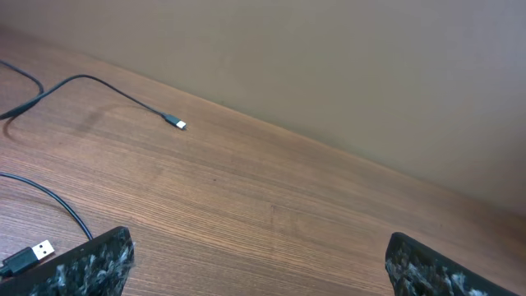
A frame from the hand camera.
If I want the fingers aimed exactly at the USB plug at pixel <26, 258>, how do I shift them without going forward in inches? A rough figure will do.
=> 7 inches left and 4 inches down should do it.
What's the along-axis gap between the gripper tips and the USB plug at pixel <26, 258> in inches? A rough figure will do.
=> About 3 inches.
